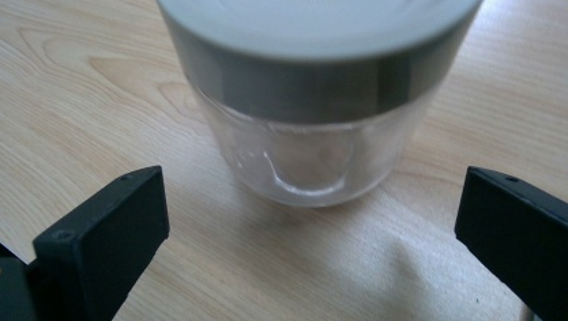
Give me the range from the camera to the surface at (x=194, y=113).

15.9 centimetres

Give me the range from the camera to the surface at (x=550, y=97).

15.3 centimetres

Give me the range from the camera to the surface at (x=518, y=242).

7.1 centimetres

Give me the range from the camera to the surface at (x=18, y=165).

14.8 centimetres

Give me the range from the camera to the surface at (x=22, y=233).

13.0 centimetres

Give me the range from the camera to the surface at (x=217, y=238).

12.6 centimetres

